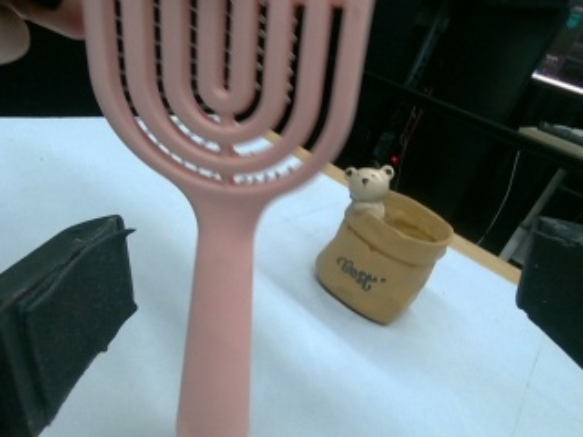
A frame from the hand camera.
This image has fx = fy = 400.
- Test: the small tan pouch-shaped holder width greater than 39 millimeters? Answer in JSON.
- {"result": true}
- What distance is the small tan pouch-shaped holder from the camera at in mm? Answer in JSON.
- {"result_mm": 274}
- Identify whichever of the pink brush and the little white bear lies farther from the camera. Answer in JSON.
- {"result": "little white bear"}
